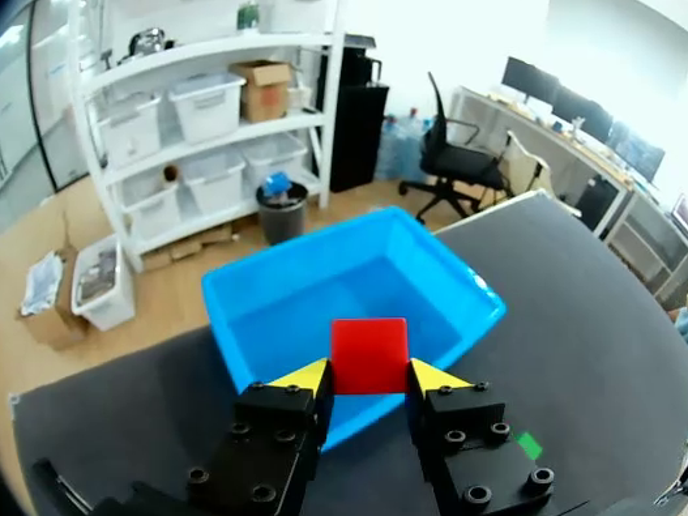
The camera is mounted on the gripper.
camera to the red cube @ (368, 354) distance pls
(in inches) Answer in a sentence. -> The camera is separated from the red cube @ (368, 354) by 4.7 in.
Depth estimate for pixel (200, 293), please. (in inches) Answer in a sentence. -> The distance between the lens and pixel (200, 293) is 45.4 in.
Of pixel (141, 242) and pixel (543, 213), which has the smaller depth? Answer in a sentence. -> Of pixel (141, 242) and pixel (543, 213), the lower depth value goes to pixel (543, 213).
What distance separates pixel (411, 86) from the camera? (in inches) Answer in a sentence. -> Pixel (411, 86) lies at roughly 71.8 in from the camera.
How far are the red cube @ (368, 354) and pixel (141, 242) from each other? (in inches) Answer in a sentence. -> The real-world distance between the red cube @ (368, 354) and pixel (141, 242) is approximately 56.8 in.
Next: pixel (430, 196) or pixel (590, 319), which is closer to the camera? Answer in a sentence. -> Between pixel (430, 196) and pixel (590, 319), the lens is nearest to pixel (590, 319).
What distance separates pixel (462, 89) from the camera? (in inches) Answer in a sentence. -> Pixel (462, 89) appears at a camera distance of 77.6 in.
